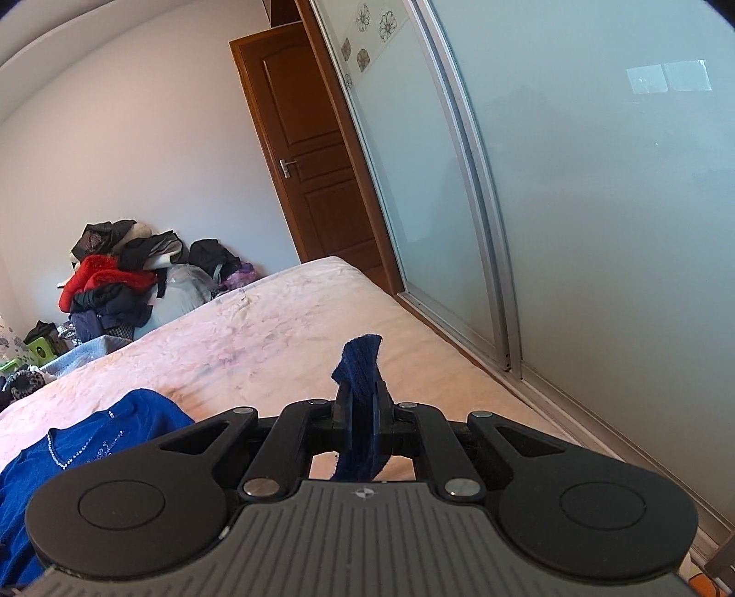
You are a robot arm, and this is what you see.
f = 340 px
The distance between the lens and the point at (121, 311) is 161.6 centimetres.
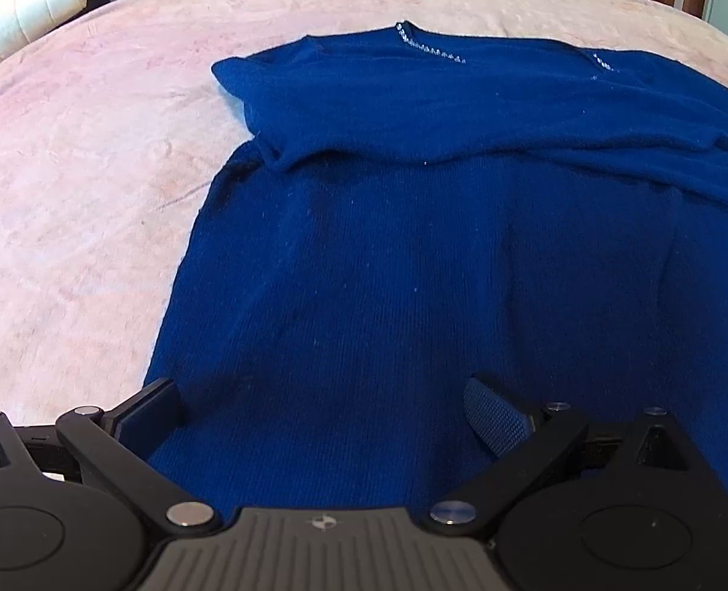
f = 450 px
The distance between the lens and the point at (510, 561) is 4.9 centimetres.
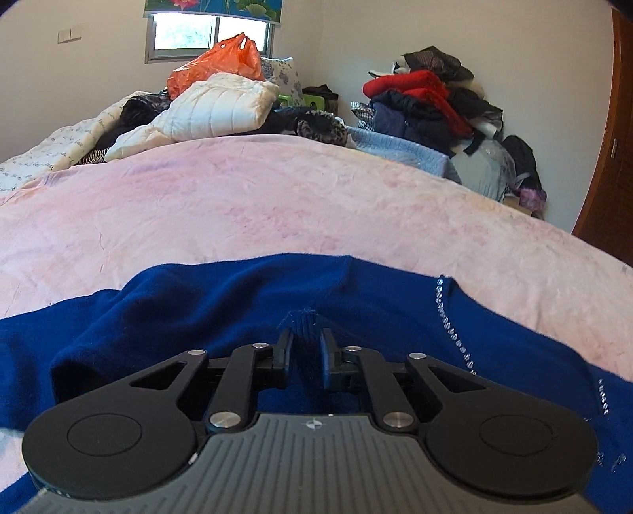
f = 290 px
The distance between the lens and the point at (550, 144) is 146.8 centimetres.
